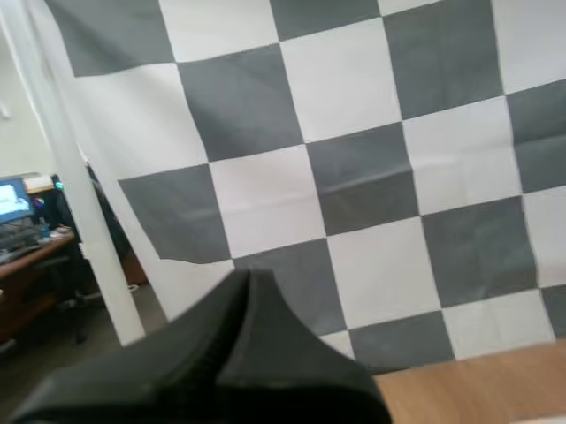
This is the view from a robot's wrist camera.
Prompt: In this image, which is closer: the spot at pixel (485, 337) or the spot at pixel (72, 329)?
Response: The spot at pixel (485, 337)

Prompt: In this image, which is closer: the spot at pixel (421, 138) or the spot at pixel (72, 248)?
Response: The spot at pixel (421, 138)

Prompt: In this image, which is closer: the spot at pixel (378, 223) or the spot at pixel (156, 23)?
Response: The spot at pixel (156, 23)

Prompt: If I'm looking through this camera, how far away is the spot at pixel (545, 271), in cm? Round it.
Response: 54 cm

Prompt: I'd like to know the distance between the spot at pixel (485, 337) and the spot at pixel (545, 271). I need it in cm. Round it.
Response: 14 cm

